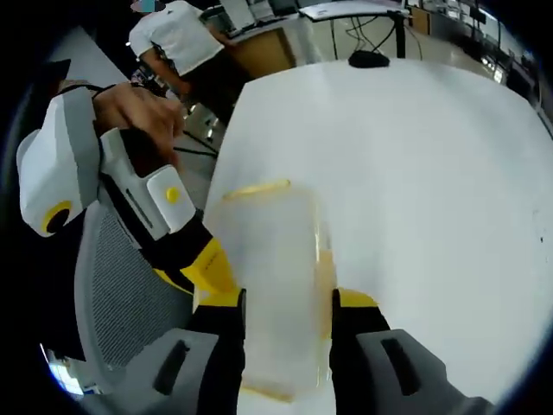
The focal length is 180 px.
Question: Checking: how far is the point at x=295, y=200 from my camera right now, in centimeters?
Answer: That's 21.9 centimeters.

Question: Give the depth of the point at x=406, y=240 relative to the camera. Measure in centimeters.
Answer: Around 15.7 centimeters.

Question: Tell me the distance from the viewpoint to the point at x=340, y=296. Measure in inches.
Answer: It's 3.7 inches away.

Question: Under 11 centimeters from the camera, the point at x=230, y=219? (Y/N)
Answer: N.

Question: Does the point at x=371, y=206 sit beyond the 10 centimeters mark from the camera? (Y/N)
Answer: Y.

